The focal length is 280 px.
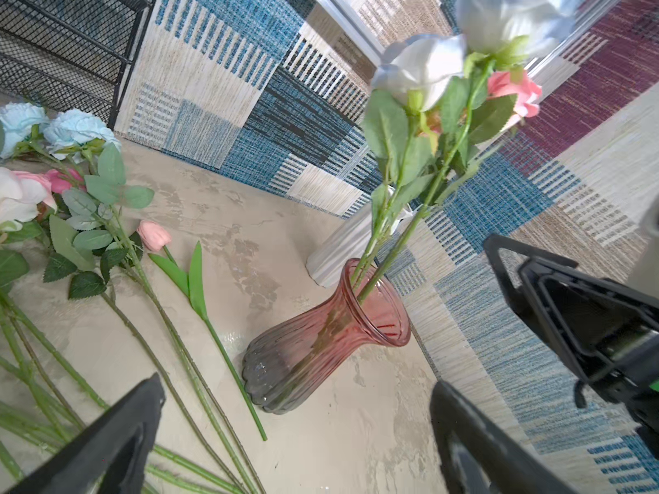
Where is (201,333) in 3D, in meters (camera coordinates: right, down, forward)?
(-0.178, 0.111, 0.366)

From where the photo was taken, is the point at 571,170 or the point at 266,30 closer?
the point at 266,30

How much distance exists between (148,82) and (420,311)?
33.30 inches

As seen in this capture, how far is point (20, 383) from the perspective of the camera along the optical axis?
8.65 inches

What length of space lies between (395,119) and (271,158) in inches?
18.44

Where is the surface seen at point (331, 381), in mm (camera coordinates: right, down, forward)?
(0, 218, 490)

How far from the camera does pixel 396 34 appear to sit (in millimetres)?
554

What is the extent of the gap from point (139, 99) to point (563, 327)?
2.027 feet

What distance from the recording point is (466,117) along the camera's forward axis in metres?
0.26

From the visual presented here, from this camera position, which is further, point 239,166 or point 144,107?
point 239,166

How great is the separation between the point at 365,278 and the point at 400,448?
36.6cm

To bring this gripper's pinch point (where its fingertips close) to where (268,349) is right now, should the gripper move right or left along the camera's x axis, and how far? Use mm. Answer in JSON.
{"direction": "left", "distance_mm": 70}

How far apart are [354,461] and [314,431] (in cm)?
7.9

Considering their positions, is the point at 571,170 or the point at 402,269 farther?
the point at 402,269

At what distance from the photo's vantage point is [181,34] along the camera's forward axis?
41.4cm

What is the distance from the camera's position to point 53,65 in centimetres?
35.2

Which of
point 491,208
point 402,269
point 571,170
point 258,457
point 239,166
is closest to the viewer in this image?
point 258,457

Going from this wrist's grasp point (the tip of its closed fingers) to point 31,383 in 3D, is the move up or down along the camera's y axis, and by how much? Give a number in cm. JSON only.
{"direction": "down", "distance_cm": 6.3}

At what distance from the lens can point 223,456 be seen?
0.31 meters

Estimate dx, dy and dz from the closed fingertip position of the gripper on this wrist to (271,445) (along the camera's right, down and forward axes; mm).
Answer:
(-65, 189, 256)

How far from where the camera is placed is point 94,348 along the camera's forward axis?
27.1 centimetres

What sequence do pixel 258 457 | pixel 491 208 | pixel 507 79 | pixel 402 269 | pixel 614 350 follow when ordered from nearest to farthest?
1. pixel 614 350
2. pixel 507 79
3. pixel 258 457
4. pixel 491 208
5. pixel 402 269

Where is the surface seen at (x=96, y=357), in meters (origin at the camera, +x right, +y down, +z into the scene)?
(-0.246, 0.109, 0.268)

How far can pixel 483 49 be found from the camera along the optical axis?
0.25 meters

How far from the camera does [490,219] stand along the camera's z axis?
0.78 m

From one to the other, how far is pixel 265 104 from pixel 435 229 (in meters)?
0.59

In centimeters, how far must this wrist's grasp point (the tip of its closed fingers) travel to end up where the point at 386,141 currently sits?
22.5
